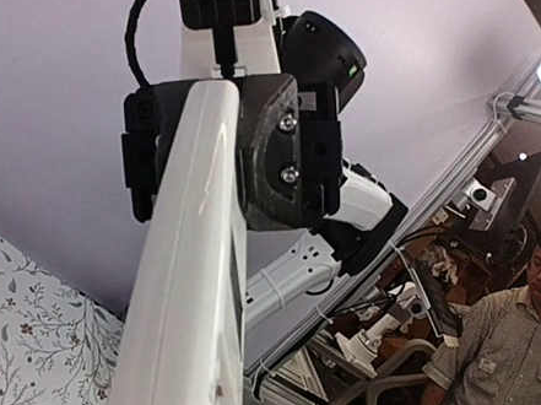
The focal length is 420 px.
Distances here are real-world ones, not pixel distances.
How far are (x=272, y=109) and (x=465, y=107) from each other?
69.1 cm

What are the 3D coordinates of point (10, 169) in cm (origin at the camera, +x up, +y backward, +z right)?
(5.7, -58.3, -41.8)

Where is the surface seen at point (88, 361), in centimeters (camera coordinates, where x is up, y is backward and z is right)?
(-21.4, -49.7, -24.3)

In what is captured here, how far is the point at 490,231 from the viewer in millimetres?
673

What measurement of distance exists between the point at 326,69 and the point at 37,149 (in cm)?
52.1

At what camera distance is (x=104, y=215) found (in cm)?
64.0

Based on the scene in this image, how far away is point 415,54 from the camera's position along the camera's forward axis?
66.1 centimetres

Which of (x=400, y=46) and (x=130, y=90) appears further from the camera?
(x=400, y=46)

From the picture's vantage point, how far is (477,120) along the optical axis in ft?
2.368

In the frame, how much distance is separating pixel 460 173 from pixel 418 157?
9.2cm

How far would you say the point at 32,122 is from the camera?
1.872 ft

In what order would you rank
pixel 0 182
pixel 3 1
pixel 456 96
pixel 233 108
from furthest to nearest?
1. pixel 456 96
2. pixel 0 182
3. pixel 3 1
4. pixel 233 108

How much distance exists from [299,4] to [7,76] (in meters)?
0.468

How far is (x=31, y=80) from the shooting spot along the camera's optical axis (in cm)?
55.1

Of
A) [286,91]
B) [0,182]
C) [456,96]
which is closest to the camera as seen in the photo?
[286,91]

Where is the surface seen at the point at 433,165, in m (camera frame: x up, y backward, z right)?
(0.070, -0.731, 0.301)

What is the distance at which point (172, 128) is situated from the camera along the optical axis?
0.407ft

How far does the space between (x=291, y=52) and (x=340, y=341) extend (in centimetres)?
128.0

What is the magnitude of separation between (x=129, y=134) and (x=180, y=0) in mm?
66

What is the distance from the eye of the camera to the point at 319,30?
245 mm

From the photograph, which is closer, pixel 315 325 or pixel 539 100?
pixel 539 100

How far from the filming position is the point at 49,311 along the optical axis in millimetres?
518
